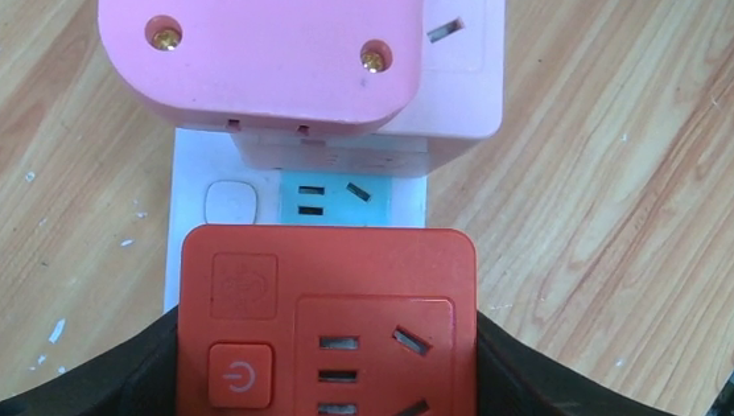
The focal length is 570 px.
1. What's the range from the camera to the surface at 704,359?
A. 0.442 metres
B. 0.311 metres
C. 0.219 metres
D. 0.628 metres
C
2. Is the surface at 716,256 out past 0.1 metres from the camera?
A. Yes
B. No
A
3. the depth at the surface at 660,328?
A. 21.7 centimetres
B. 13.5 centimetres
A
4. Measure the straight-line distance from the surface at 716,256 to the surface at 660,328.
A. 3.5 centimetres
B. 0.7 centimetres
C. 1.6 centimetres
A
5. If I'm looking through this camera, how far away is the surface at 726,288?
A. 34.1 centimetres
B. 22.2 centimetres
B
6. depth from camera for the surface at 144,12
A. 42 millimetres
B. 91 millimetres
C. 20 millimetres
B
